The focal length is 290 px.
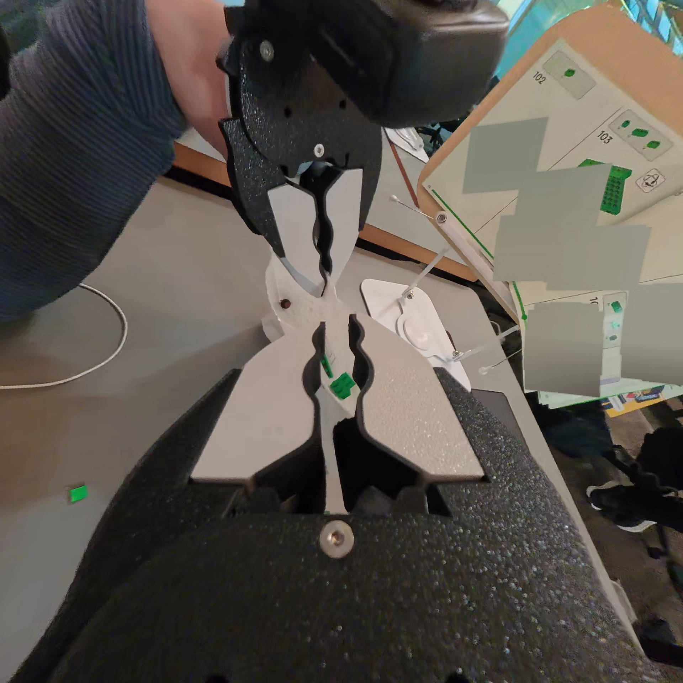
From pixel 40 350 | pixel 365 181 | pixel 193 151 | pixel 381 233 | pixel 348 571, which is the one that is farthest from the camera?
pixel 381 233

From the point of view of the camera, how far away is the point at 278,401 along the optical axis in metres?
0.082

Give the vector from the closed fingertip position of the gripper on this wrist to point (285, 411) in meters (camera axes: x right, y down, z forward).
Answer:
(-0.014, 0.029, -0.065)

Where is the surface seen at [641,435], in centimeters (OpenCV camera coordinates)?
(266.4, 83.1, 254.1)

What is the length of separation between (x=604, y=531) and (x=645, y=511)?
0.785 feet

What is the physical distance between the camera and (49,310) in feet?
0.822

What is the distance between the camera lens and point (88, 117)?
0.498ft

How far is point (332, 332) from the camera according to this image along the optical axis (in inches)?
8.09

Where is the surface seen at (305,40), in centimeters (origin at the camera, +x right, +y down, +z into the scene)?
(-1.2, -10.2, 9.7)

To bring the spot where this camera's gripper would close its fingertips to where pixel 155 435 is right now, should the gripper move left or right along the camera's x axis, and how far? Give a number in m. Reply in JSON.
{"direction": "left", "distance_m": 0.156}

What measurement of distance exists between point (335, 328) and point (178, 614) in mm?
173

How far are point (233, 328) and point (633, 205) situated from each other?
0.430 metres

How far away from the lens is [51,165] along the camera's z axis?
0.524ft

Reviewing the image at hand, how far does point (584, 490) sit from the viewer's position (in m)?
1.748

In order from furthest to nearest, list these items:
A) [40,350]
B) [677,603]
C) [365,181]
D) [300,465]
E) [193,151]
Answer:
[677,603]
[193,151]
[40,350]
[365,181]
[300,465]

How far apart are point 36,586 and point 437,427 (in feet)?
0.875

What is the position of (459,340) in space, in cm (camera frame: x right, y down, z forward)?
(22.7, -0.1, 55.0)

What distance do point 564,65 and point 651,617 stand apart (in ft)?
8.053

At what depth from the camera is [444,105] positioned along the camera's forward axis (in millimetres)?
83

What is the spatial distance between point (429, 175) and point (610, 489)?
2.239 metres

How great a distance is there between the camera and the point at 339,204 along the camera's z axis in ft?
0.586

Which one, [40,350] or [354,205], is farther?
[40,350]

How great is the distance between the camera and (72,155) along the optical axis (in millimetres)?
160

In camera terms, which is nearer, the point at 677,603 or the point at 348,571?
the point at 348,571

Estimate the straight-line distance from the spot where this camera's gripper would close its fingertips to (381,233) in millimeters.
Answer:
434

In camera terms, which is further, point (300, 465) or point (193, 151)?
point (193, 151)

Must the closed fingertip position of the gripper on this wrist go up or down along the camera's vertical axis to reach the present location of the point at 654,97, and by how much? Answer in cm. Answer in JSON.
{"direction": "up", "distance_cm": 21.7}
